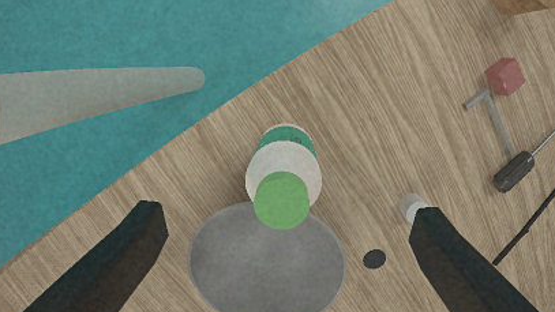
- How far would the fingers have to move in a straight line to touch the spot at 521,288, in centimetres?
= 41.5
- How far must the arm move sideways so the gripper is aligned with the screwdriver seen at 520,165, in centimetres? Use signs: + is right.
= +22.9
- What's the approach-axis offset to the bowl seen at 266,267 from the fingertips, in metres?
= 0.138
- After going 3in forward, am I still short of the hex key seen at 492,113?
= Yes.
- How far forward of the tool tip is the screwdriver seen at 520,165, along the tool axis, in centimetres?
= 14.3
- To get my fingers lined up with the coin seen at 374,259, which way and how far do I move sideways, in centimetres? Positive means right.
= +8.4
